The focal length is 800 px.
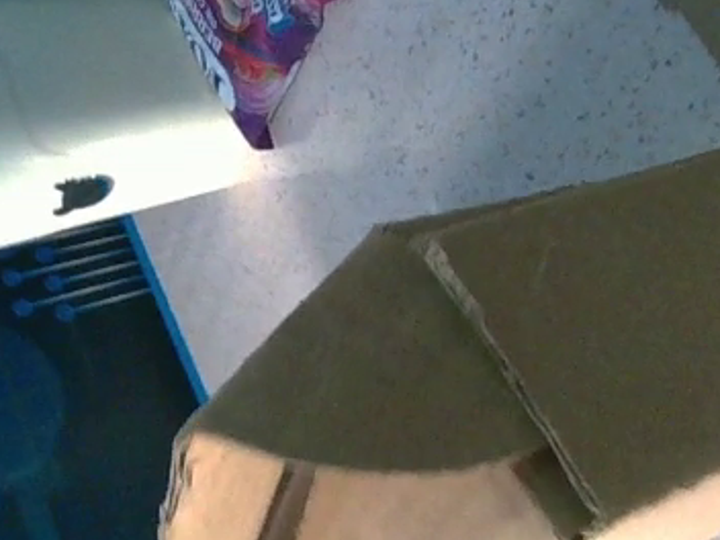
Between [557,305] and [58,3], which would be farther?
[58,3]

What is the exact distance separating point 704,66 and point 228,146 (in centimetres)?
35.2

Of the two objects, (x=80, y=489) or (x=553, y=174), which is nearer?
(x=553, y=174)

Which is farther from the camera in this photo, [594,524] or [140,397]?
[140,397]

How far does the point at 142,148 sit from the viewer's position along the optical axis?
0.506m

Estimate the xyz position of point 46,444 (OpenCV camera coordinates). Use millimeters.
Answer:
(-309, 172, 780)

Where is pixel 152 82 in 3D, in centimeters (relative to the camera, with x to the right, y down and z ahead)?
(-13.1, -11.8, 50.2)

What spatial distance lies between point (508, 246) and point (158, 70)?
43.3 cm

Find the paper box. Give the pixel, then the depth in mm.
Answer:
[614, 365], 111 mm

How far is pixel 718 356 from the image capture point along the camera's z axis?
11.7cm

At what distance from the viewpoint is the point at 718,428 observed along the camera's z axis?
0.109 m

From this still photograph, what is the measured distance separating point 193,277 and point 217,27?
1.056 feet

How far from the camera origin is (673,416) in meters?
0.108

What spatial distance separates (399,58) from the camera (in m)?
0.393

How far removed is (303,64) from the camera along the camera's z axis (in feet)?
1.545

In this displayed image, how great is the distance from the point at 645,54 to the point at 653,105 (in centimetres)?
1.8

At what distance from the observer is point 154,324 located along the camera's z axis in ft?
2.889

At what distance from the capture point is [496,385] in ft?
0.349
